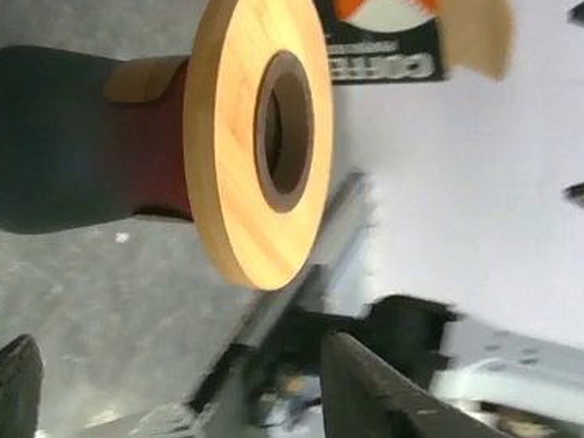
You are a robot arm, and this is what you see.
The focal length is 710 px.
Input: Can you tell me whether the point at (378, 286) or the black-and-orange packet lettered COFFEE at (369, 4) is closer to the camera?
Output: the black-and-orange packet lettered COFFEE at (369, 4)
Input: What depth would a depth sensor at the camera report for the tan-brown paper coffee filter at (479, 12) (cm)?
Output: 60.8 centimetres
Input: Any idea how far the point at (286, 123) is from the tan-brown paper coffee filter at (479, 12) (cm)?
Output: 36.9 centimetres
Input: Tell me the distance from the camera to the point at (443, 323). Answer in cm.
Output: 63.1 centimetres
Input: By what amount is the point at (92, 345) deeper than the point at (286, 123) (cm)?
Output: 10.4 centimetres
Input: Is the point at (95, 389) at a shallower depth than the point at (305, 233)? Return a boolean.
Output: false
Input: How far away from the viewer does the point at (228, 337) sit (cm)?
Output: 57.7 centimetres
